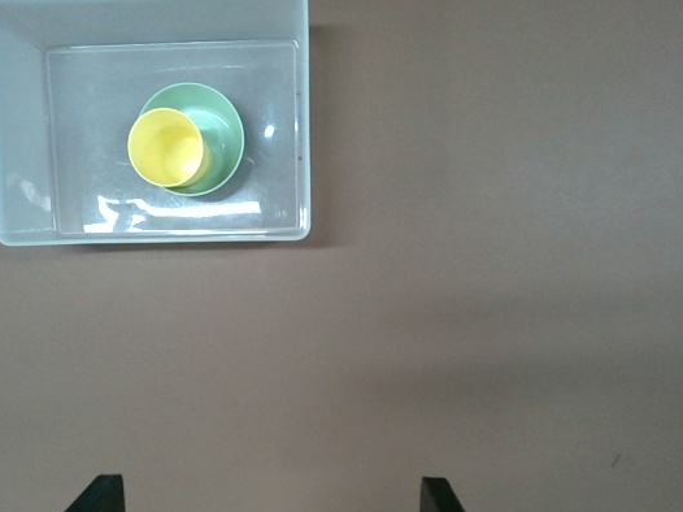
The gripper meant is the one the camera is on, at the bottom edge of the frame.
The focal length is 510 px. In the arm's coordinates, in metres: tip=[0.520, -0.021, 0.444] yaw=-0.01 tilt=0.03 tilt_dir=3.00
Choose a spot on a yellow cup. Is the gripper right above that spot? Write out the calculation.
Yellow cup: at (168, 152)
Where the gripper would land: (308, 338)
Error right in the image ≈ -0.141 m
Error up in the image ≈ 0.206 m
Image right, in the arm's axes = (cos(yaw), sin(yaw)) = (cos(-0.01), sin(-0.01)) = (1.000, -0.010)
Image up, in the arm's axes = (-sin(yaw), cos(yaw)) = (0.010, 1.000)
Move = error right × image right + error up × image up = -0.141 × (1.000, -0.010) + 0.206 × (0.010, 1.000) = (-0.139, 0.207) m
New position = tip + move = (0.520, -0.021) + (-0.139, 0.207) = (0.381, 0.186) m
Length of the move = √((-0.139)² + 0.207²) = 0.249 m
Lined up (within 0.02 m)? 0.249 ≥ 0.02, so no
